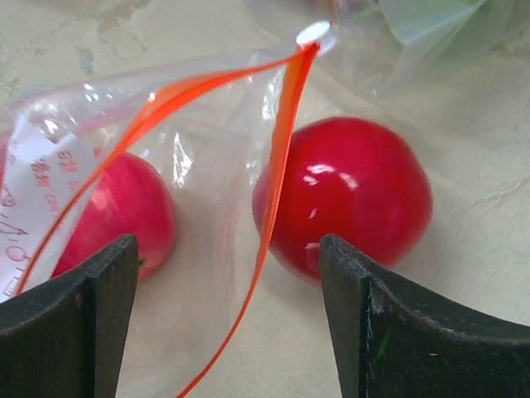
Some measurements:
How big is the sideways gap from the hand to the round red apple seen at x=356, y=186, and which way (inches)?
Right by 2.0 inches
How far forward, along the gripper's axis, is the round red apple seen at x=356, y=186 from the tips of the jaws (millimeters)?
26 millimeters
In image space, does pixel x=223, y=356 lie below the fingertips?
Yes
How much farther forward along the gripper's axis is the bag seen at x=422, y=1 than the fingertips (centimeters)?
9.1 centimeters
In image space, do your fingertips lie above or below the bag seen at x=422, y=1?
Below
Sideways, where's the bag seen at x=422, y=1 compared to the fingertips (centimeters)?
Right by 8.0 centimeters
